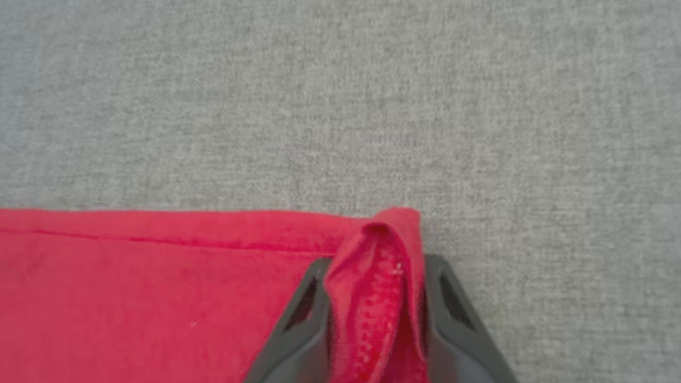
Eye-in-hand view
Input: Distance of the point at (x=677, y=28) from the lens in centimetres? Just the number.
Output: 10.7
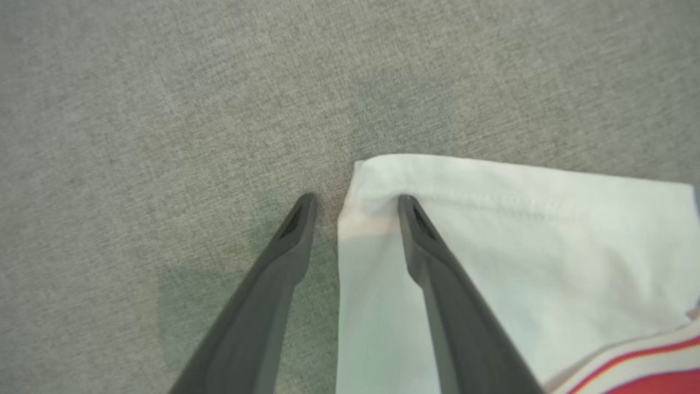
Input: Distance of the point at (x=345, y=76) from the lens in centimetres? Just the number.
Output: 9.7
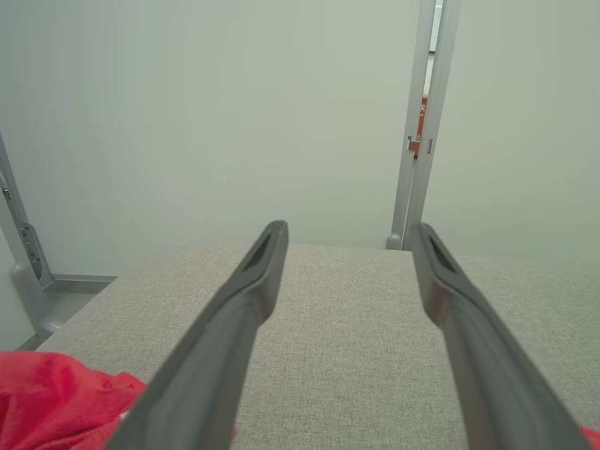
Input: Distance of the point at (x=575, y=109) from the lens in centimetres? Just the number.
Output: 61.9
